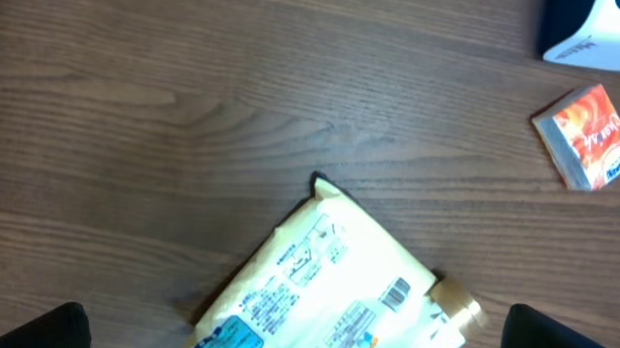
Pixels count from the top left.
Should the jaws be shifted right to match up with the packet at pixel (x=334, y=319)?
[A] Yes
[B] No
[A] Yes
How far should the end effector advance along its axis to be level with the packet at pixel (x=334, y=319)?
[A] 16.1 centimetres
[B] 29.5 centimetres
[A] 16.1 centimetres
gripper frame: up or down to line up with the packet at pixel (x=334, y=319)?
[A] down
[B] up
[A] down
